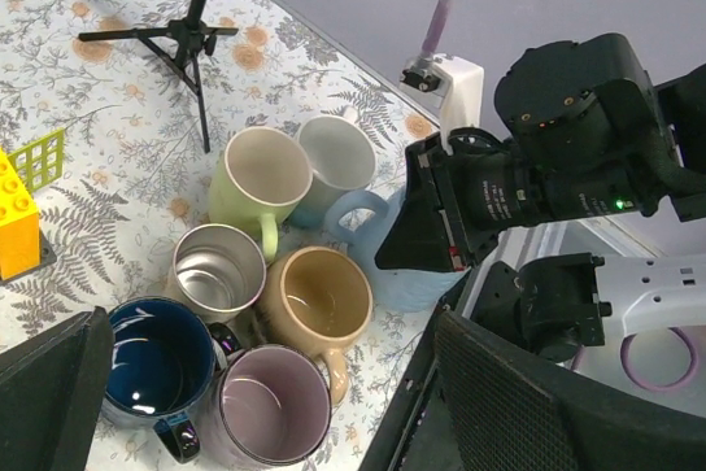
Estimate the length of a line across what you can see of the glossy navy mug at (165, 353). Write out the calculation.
Physical size ~ 9.1 cm
Edges: (137, 426), (184, 306)
Apparent size = sqrt((184 - 137)**2 + (426 - 306)**2) = 129 px
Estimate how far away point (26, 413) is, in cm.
10.0
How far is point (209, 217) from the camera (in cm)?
56.4
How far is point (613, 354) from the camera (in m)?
0.676
